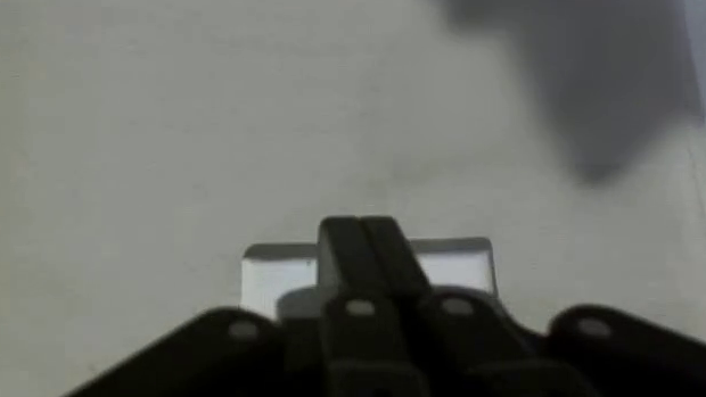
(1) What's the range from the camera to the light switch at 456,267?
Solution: approximately 283 millimetres
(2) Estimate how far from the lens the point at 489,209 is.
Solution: approximately 301 millimetres
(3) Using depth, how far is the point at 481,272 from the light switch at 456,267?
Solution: approximately 8 millimetres
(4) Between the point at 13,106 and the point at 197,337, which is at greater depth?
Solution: the point at 13,106
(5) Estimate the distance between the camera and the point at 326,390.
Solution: approximately 104 millimetres
